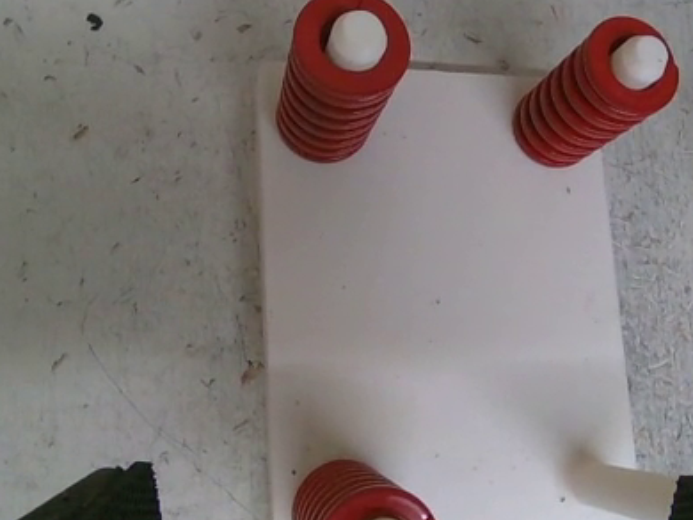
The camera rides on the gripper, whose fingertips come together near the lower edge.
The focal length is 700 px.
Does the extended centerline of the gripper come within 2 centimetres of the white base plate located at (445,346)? no
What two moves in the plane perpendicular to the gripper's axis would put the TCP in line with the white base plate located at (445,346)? right: 0.3 inches, down: 1.8 inches
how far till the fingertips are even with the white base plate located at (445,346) 4.6 inches
